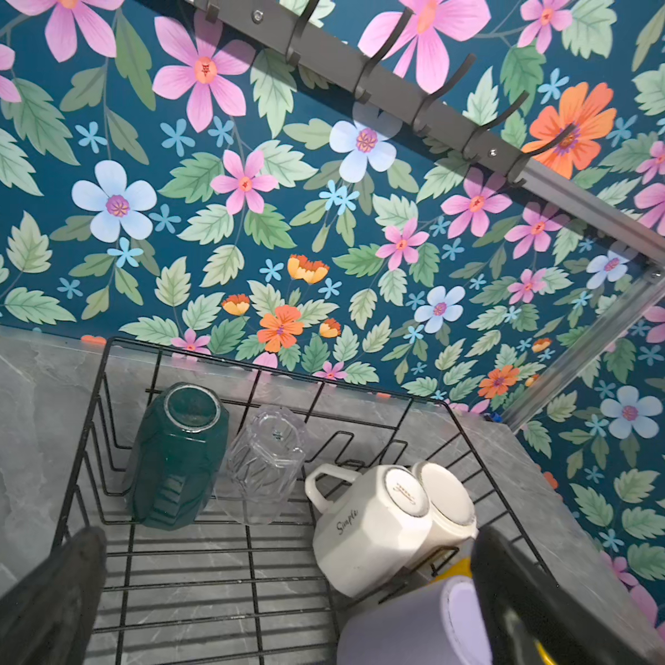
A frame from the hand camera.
**If this photo were flipped top-to-bottom, would the plain white mug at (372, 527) be to the right or left of the wallpaper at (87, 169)?
A: right B: left**
A

**Compared with the plain white mug, does the lilac tumbler have more room between it and the photo's top edge?
A: no B: yes**
B

**Would the wallpaper need a longer hook than the lilac tumbler to pull it in to the camera?
A: no B: yes**
B

**Which piece, left or right, would the lilac tumbler land in if the picture were sliced top to bottom at a point between the lilac tumbler and the wallpaper?
A: right B: left**
A

**From the camera's view, which side of the gripper, right or left, is the same side the plain white mug is on?
A: right B: left**
A

**In a depth visualization where nearer surfaces are drawn brighter, which would appear brighter, the wallpaper or the lilac tumbler?
A: the wallpaper B: the lilac tumbler**
B

